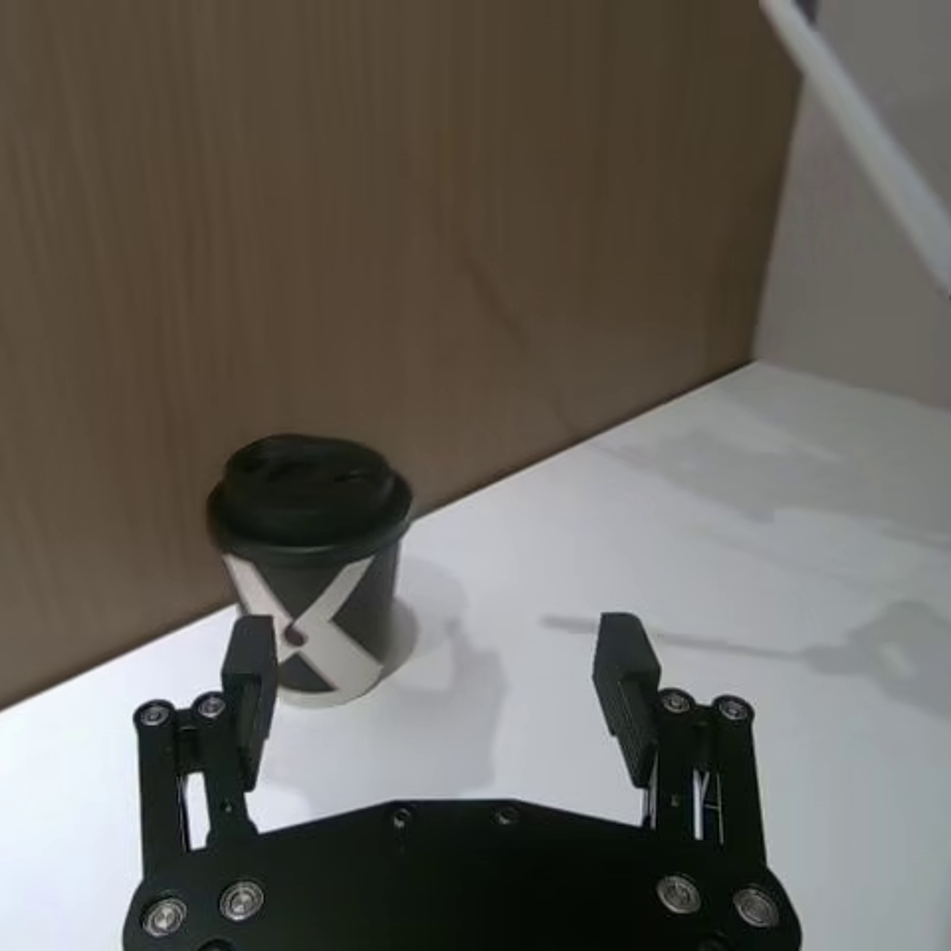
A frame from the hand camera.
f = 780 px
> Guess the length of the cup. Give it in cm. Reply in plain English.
Looks like 11.6 cm.
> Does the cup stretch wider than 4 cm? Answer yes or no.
Yes
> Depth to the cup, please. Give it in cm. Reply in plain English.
32.2 cm from the camera.
